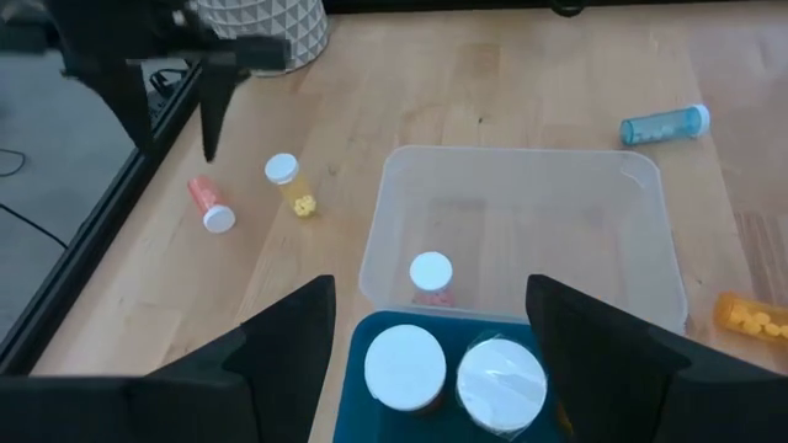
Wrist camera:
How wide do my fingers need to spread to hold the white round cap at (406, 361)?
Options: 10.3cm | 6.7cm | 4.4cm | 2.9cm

4.4cm

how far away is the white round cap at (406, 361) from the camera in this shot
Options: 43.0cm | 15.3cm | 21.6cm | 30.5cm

21.6cm

